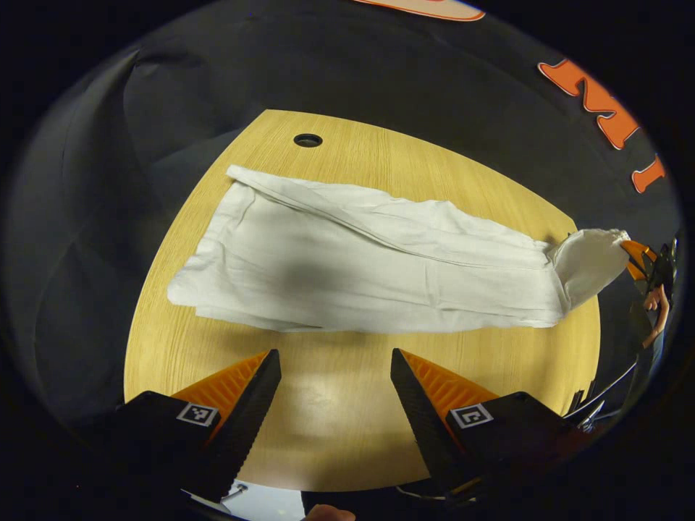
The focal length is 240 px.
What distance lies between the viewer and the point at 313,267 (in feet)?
0.61

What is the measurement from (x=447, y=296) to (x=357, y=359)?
0.10 meters

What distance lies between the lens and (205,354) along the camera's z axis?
5.34 inches

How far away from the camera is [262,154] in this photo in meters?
0.24

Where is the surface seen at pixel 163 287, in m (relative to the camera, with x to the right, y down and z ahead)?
(-0.154, 0.025, 0.149)

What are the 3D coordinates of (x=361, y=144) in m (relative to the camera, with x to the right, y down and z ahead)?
(0.022, -0.188, 0.292)

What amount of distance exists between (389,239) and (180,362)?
21.3 centimetres

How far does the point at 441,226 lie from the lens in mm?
235

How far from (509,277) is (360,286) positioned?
0.19 meters

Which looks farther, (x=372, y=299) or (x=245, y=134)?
(x=245, y=134)

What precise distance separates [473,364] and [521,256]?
0.580 feet

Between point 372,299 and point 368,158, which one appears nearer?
point 372,299

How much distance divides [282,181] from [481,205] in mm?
269

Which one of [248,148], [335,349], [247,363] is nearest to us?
[247,363]

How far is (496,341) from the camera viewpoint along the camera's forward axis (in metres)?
0.19

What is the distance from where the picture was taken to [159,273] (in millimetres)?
152

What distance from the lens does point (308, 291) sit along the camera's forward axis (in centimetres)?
17.4

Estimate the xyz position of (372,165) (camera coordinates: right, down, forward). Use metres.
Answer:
(0.033, -0.137, 0.271)

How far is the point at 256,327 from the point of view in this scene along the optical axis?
156 millimetres

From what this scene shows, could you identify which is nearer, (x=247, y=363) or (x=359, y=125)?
(x=247, y=363)

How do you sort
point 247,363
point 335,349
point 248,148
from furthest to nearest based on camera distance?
1. point 248,148
2. point 335,349
3. point 247,363

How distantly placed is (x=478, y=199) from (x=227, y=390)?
36.9 centimetres

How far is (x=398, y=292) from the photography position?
18.9cm
